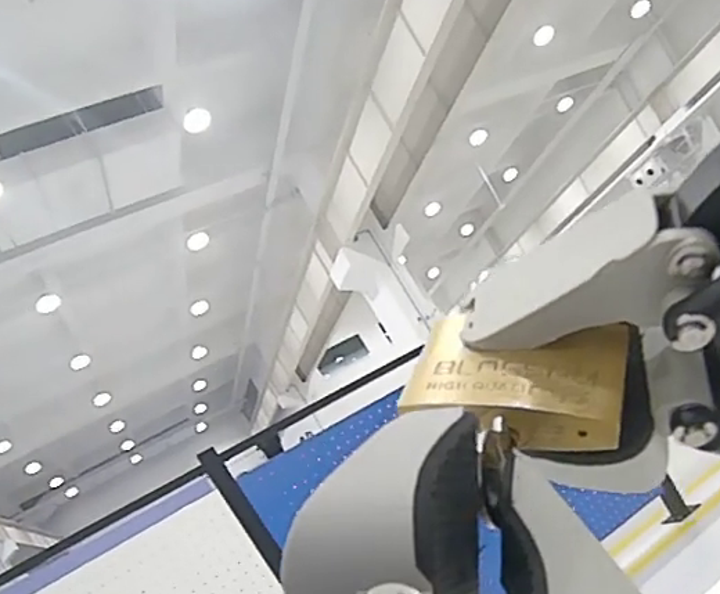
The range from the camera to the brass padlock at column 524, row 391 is 13.7 cm.
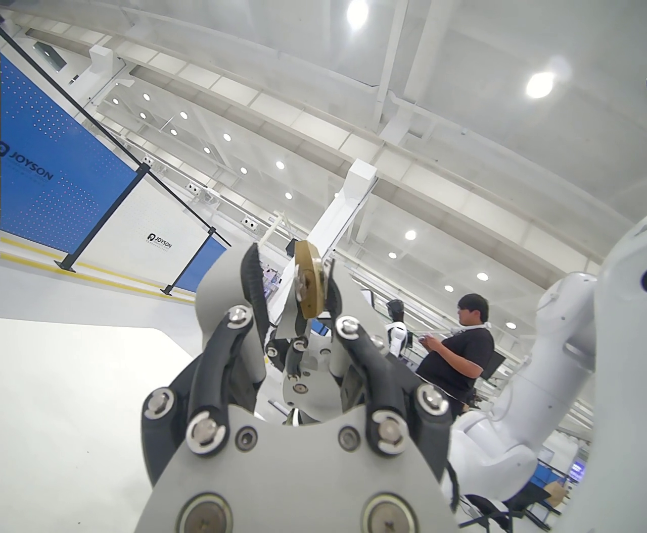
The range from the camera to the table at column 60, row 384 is 30.3 cm.
